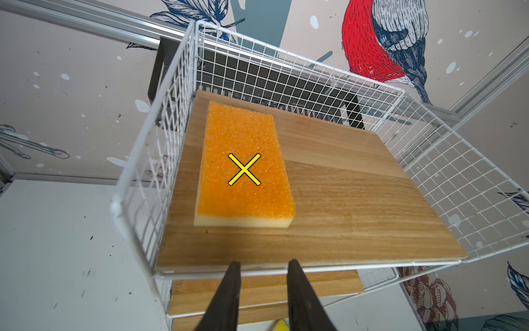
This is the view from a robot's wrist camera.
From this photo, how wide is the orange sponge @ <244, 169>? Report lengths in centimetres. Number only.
6.9

